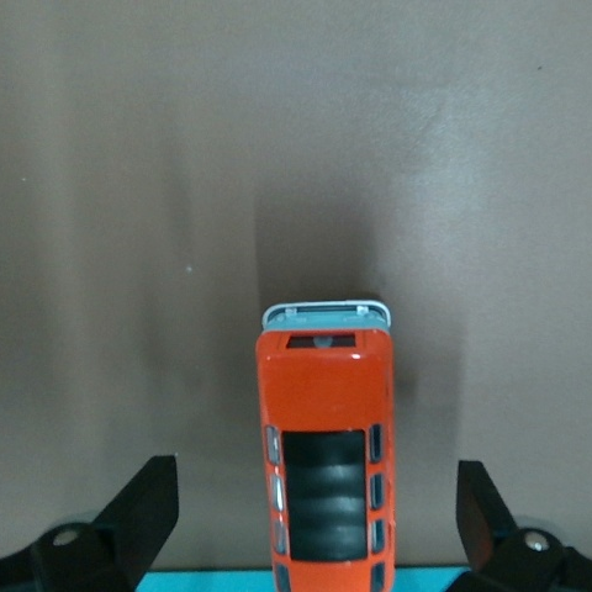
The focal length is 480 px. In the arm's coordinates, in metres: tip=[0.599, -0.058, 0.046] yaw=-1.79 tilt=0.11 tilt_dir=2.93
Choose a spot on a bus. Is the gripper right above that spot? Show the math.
Bus: pixel (323, 445)
Going straight down, the gripper lands at: (321, 471)
Gap right in the picture ≈ 0.001 m
Gap up in the picture ≈ 0.013 m
Picture right, in the arm's axes = (cos(yaw), sin(yaw)) = (cos(-1.79), sin(-1.79)) = (-0.217, -0.976)
Picture up, in the arm's axes = (-sin(yaw), cos(yaw)) = (0.976, -0.217)
Move = gap right * picture right + gap up * picture up = 0.001 * (-0.217, -0.976) + 0.013 * (0.976, -0.217) = (0.012, -0.004) m
Goal = tip + move = (0.599, -0.058) + (0.012, -0.004) = (0.611, -0.062) m
Length of the move = sqrt(0.012^2 + (-0.004)^2) = 0.013 m
Lined up (within 0.02 m)? 0.013 < 0.02, so yes
